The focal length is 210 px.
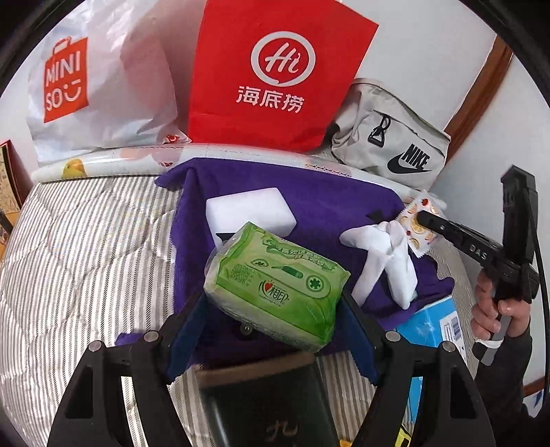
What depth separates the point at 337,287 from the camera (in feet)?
0.357

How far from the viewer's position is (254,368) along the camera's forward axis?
107mm

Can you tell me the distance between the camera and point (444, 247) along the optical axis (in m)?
0.373

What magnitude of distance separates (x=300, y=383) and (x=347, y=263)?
16.9 cm

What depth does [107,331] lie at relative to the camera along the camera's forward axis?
0.435 feet

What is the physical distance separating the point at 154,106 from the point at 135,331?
0.857ft

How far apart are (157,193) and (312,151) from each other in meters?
0.287

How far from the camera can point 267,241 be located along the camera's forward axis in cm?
12.2

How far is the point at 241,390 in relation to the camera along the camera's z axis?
9.7 centimetres

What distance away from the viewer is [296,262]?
0.374 feet

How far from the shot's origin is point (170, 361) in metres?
0.063

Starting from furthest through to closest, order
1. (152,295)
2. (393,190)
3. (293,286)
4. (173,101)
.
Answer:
(393,190)
(173,101)
(152,295)
(293,286)

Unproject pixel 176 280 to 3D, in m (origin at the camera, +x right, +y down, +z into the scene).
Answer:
(-0.073, 0.032, 0.147)

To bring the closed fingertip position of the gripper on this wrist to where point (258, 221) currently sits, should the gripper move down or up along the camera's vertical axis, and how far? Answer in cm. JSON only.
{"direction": "up", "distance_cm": 5.1}

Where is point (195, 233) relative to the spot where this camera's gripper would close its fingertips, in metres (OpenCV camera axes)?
(-0.069, -0.039, 0.052)

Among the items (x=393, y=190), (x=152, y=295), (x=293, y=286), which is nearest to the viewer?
(x=293, y=286)

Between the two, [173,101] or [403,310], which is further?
[173,101]

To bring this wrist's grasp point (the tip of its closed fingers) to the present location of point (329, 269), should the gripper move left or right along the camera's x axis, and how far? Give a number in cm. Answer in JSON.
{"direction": "right", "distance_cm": 3.3}

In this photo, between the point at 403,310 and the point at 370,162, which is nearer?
the point at 403,310

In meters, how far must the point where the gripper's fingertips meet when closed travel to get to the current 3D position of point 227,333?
0.059

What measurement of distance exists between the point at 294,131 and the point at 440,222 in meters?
0.250

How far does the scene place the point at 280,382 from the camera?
0.346 ft

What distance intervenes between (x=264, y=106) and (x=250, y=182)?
12.5cm

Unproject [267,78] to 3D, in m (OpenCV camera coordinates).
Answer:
(-0.005, -0.213, 0.222)

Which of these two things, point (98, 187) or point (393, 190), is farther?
point (393, 190)

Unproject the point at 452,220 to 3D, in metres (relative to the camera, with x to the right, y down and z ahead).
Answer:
(0.597, -0.061, 0.505)

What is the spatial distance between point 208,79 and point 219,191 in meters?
0.158
